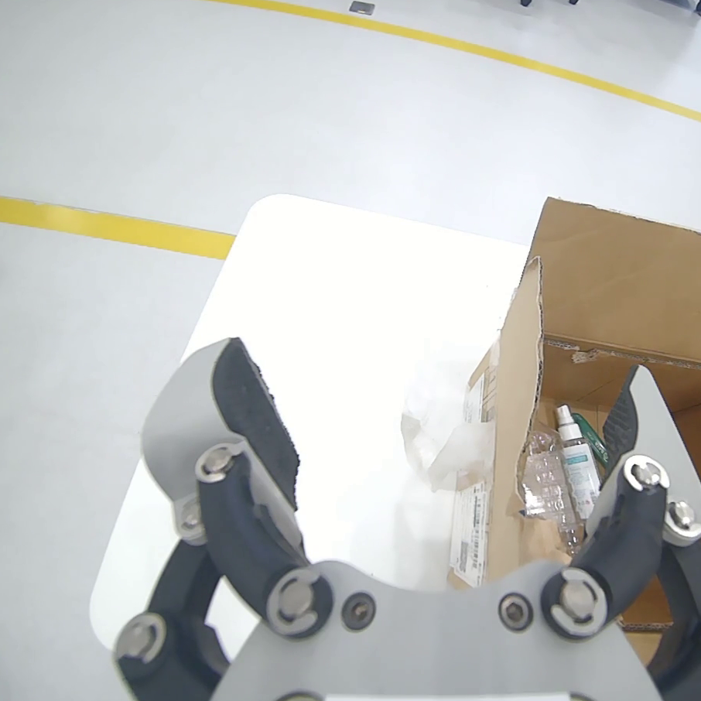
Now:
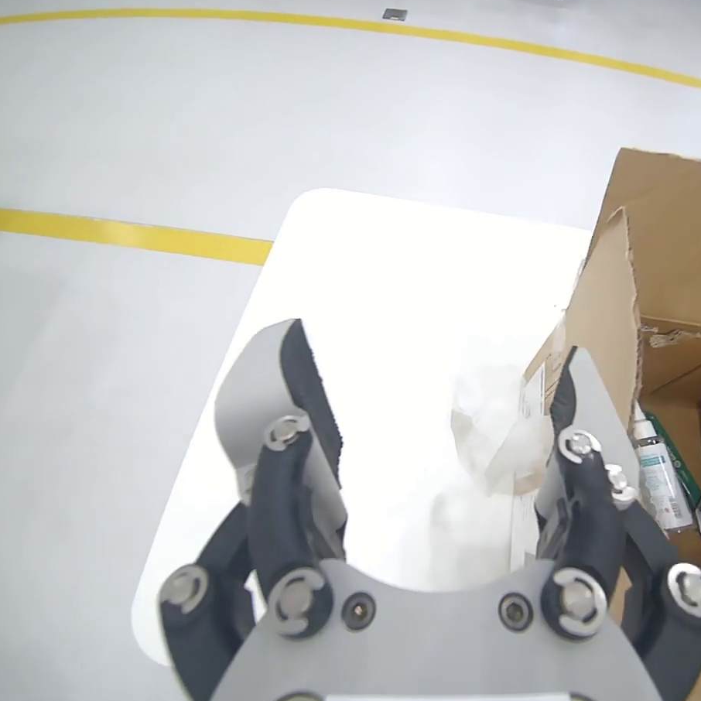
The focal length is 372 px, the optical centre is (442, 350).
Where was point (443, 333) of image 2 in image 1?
[396, 341]
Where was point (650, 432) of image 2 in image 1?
[576, 434]
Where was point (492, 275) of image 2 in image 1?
[443, 287]
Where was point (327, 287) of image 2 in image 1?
[285, 294]
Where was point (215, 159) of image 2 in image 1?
[168, 144]
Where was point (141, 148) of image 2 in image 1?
[89, 128]
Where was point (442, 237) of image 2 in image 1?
[398, 249]
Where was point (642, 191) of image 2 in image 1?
[565, 233]
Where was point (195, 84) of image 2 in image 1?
[149, 64]
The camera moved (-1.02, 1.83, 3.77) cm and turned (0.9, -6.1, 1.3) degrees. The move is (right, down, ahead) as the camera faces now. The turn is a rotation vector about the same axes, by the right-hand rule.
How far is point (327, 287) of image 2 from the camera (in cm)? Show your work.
In image 1: (285, 294)
Lens distortion: small
Corrected for the turn = (285, 294) rotated by (-0.9, 6.1, -1.3) degrees = (329, 305)
Parallax in y = 305 - 287 = 18 px
Pixels from centre = 305 - 350 = -45 px
Depth = (focal length · move down - pixels from centre · move ahead) / parallax = (372 · 1.83 - (-45) · 3.77) / 18 = (680.76 - (-169.65)) / 18 = 850.41 / 18 = 47.2 cm
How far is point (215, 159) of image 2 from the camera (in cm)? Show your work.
In image 1: (168, 144)
Lens distortion: too large to triangulate
Estimated depth ≈ 135.3 cm
